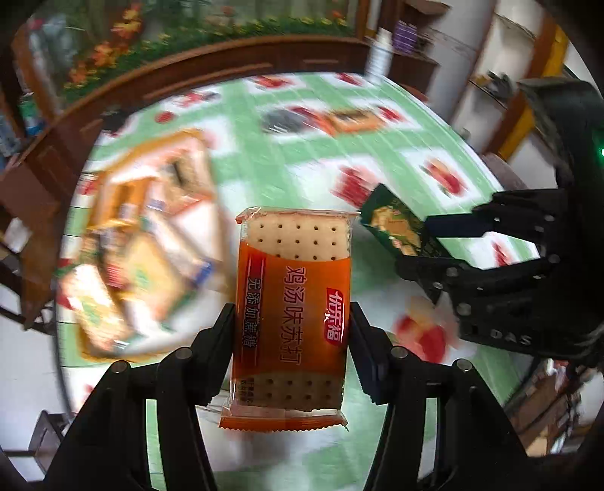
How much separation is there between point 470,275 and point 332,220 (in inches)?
3.61

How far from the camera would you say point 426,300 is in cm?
22.3

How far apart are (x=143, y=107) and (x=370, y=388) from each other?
0.642 m

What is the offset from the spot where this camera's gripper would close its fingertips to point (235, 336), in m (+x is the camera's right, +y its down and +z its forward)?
(-0.025, 0.005, -0.033)

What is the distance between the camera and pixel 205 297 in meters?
0.215

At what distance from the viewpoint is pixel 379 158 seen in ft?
1.070

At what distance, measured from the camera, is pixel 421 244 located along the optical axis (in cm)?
16.9

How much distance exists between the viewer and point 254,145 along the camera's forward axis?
324 mm

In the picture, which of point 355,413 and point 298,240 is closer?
point 298,240

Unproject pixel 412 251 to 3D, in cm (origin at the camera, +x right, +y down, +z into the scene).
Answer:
(9.7, 0.3, 16.8)

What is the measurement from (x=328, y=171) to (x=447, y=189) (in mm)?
203

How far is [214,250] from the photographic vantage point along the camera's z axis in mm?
239

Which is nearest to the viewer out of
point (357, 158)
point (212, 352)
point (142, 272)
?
point (212, 352)

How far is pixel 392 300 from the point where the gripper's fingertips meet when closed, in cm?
14.3

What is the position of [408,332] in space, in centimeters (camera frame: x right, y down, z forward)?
(12.1, 8.8, 20.6)

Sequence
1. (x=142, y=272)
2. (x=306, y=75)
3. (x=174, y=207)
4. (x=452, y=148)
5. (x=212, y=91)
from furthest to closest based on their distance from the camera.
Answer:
(x=306, y=75) → (x=212, y=91) → (x=452, y=148) → (x=174, y=207) → (x=142, y=272)

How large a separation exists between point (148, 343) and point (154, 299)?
5.0 cm

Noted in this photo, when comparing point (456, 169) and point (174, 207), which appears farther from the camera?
point (456, 169)

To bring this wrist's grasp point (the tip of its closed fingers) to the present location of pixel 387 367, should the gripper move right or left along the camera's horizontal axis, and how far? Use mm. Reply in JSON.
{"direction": "right", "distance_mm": 34}

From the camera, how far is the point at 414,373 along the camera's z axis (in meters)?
0.061

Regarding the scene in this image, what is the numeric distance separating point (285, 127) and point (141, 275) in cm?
30.8

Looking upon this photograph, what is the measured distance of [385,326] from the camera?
210 mm

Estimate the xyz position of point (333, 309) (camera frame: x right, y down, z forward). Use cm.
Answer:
(1.9, 2.7, 10.0)

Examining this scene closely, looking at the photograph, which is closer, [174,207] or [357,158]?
[174,207]

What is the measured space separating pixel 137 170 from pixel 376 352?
37.6cm

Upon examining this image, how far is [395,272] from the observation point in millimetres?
238

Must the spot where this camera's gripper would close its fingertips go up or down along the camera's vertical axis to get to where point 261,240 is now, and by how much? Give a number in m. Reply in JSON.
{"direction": "up", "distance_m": 0.038}
